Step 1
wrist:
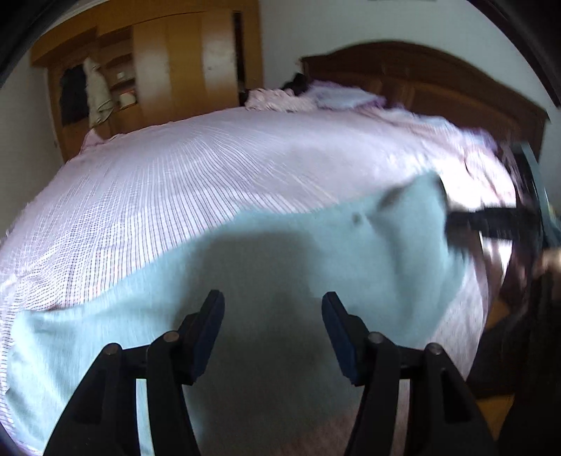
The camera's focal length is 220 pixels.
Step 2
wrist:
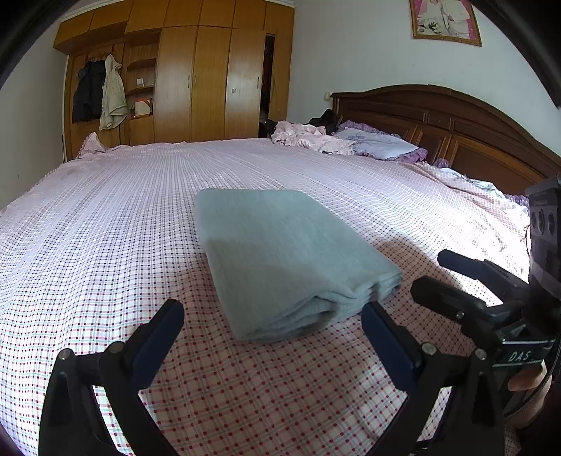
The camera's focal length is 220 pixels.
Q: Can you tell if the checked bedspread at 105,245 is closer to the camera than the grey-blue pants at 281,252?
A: No
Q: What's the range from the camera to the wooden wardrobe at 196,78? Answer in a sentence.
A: Its depth is about 1778 mm.
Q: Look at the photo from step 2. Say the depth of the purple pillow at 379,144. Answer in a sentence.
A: I'd say 1039 mm.
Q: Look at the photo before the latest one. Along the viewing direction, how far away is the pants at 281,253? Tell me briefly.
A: Roughly 192 mm from the viewpoint.
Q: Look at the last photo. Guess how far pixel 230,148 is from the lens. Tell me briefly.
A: Around 888 mm.
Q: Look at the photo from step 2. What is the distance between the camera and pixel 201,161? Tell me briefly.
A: Roughly 616 mm.
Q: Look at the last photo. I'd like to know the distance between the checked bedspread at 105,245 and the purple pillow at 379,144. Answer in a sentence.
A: My estimate is 1286 mm.
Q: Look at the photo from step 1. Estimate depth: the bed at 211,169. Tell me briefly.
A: 362 mm or so.
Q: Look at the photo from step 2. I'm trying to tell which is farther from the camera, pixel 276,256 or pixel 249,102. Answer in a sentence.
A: Pixel 249,102 is the farther one.
